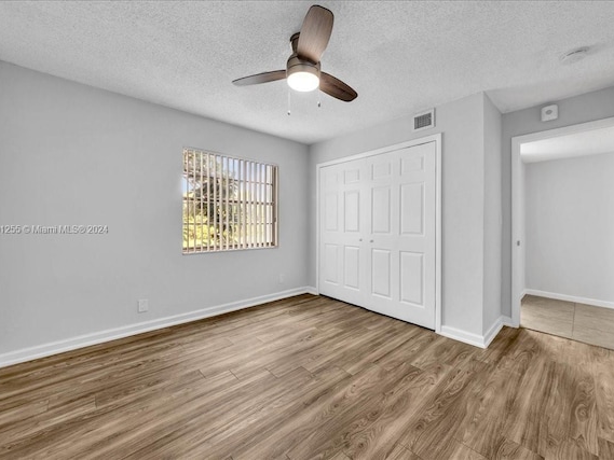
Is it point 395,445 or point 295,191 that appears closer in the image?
point 395,445

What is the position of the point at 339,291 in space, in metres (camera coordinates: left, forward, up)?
(-0.51, 4.17, -0.95)

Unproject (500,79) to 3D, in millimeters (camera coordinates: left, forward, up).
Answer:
(-1750, 2387, 1366)

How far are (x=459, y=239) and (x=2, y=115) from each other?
169 inches

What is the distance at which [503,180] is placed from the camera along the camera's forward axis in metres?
3.09

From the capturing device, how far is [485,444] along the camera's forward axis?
1.46 metres

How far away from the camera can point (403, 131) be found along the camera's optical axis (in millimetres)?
3303

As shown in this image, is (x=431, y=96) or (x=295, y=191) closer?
(x=431, y=96)

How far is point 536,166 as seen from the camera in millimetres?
4406

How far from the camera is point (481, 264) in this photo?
2630mm

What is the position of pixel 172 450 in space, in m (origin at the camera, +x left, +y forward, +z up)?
(0.71, 1.47, -1.18)

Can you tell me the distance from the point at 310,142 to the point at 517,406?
160 inches

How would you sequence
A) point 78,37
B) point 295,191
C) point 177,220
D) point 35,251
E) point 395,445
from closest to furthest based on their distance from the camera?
point 395,445 → point 78,37 → point 35,251 → point 177,220 → point 295,191

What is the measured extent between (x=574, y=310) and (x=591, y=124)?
2565 mm

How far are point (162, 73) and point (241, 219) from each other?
1948 mm

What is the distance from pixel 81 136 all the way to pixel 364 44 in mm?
2709

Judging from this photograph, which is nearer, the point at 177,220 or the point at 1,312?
the point at 1,312

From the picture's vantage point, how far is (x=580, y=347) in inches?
99.7

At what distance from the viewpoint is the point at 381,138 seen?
3.54 m

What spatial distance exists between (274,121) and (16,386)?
135 inches

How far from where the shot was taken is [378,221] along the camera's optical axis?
360cm

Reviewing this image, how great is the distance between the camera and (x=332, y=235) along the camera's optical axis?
427 cm

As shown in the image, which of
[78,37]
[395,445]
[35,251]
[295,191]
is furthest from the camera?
[295,191]
